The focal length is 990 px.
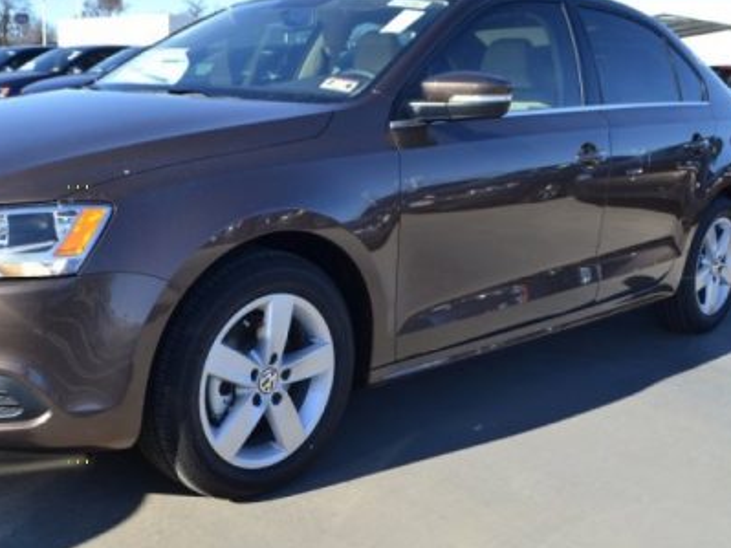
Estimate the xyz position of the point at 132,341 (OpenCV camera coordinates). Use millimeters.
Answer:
(-625, 182, 2632)

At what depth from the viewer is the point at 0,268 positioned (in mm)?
2500

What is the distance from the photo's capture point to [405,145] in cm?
329

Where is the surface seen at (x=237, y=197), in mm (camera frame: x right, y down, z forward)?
(-364, -219, 2799)

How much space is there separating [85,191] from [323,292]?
83cm

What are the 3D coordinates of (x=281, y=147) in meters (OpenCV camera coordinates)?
(-0.25, -0.38, 2.97)

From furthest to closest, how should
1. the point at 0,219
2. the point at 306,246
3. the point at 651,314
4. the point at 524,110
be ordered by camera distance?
1. the point at 651,314
2. the point at 524,110
3. the point at 306,246
4. the point at 0,219

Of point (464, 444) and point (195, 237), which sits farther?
point (464, 444)

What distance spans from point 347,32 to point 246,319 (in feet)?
4.17

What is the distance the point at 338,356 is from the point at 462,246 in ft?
2.11

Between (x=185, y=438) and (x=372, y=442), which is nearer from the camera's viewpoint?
(x=185, y=438)

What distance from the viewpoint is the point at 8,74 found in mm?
15192

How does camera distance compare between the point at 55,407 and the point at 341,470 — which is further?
the point at 341,470

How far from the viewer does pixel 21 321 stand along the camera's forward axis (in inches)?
98.2

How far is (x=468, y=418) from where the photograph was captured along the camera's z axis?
3.85 metres

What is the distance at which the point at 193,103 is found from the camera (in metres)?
3.27

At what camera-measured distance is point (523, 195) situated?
3711 millimetres

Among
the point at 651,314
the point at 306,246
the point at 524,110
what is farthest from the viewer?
the point at 651,314

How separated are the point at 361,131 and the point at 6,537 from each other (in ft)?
5.31

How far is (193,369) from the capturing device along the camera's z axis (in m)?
2.77

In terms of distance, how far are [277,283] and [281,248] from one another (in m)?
0.17

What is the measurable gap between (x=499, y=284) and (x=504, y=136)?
0.54 m

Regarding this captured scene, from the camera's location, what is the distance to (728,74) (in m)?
14.8
